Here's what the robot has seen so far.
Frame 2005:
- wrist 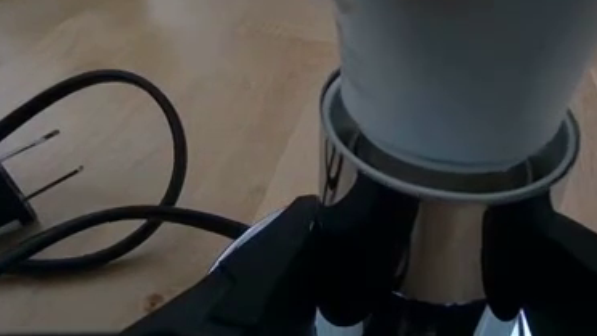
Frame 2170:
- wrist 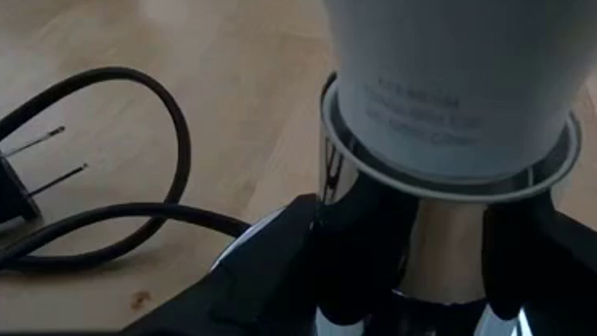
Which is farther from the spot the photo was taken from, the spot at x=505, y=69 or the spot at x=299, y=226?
spot at x=299, y=226

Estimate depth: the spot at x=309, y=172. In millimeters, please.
184

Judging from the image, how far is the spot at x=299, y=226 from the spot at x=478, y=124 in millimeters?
38

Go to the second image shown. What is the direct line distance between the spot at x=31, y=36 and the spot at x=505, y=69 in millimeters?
246

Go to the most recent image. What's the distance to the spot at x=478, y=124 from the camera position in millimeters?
67

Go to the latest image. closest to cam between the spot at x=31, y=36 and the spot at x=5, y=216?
spot at x=5, y=216

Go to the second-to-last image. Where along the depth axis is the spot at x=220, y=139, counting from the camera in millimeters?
196

